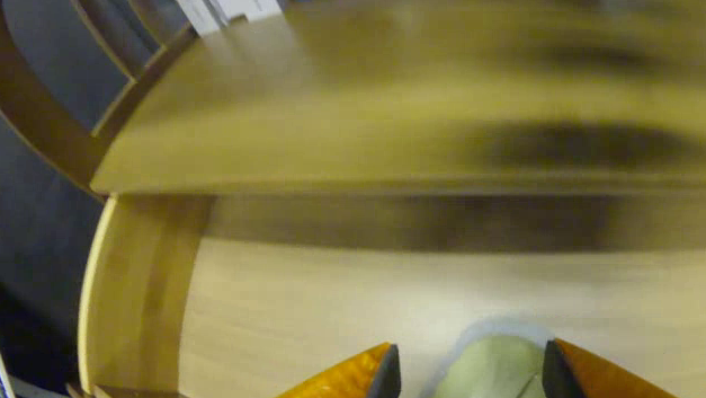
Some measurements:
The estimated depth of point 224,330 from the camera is 261 millimetres.
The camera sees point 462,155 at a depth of 123 millimetres.
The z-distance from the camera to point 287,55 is 208 millimetres.
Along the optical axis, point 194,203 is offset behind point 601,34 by 175 millimetres.
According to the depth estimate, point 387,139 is 139 millimetres from the camera.
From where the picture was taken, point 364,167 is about 137 millimetres away.
